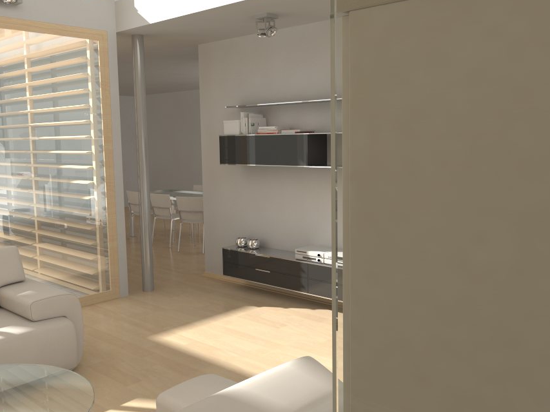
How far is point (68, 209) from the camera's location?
547 cm

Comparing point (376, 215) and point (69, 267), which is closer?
point (376, 215)

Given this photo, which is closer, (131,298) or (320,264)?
(320,264)

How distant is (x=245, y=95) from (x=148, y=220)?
1.69 metres

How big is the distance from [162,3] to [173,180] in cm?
834

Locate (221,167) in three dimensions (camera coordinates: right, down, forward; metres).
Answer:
(-0.61, -0.43, 6.48)

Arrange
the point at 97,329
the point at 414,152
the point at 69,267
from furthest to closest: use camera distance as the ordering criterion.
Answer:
the point at 69,267, the point at 97,329, the point at 414,152

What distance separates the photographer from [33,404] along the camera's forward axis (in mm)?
2752

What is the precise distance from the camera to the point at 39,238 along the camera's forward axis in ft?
17.3

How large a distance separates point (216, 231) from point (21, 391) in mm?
3855

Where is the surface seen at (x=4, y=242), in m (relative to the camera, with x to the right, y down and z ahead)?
(-2.39, 0.32, 5.05)

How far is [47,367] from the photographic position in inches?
126

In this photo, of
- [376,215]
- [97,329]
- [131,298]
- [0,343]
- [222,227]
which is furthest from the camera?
[222,227]

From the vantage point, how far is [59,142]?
5363 mm

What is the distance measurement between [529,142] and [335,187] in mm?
130

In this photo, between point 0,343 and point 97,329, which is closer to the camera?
point 0,343

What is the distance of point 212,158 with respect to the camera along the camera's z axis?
658 cm

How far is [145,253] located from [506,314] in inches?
236

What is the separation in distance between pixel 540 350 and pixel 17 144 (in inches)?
212

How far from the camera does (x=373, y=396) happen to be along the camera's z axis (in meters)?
0.39

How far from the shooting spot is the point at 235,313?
17.6 ft

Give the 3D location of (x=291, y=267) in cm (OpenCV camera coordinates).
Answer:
(16, 59, 550)

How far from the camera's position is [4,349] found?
11.6ft
